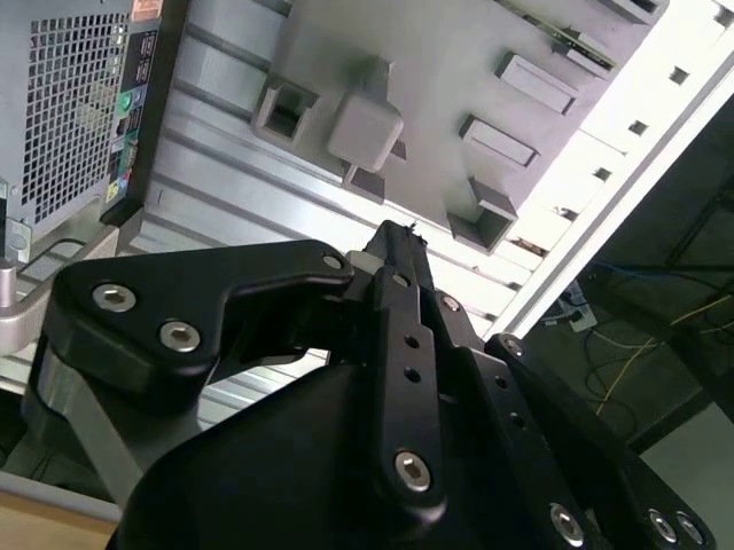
depth at the surface at 326,392 ... 8.0 centimeters.
the thin greenish strip @ 564,38 depth from viewpoint ... 28.7 centimeters.
farther of the surface at 112,93 and the surface at 696,369 ... The surface at 696,369.
Distance (the thin greenish strip @ 564,38, the surface at 112,93) ... 28.4 centimeters.
